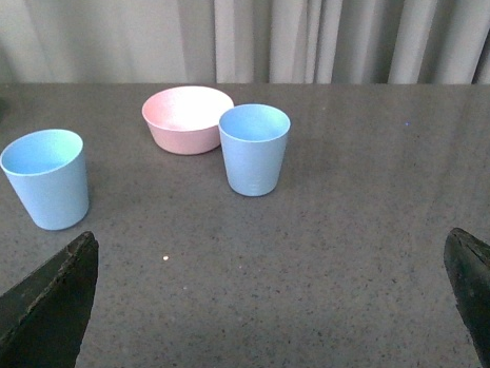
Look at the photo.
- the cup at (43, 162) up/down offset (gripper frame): Down by 16.3 centimetres.
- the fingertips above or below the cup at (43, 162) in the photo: Below.
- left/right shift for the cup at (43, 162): Left by 20.9 centimetres.
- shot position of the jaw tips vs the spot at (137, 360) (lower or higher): Higher.
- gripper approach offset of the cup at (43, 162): 29.4 centimetres.
